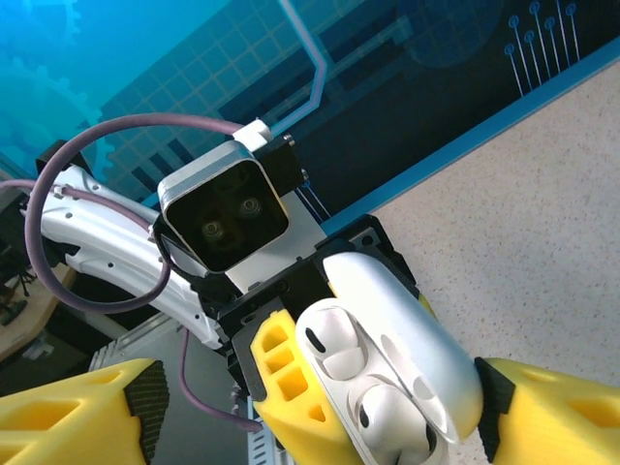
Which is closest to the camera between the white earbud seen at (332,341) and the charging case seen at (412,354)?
charging case

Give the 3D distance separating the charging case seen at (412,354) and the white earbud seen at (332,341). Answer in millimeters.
29

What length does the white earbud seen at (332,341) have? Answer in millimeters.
21

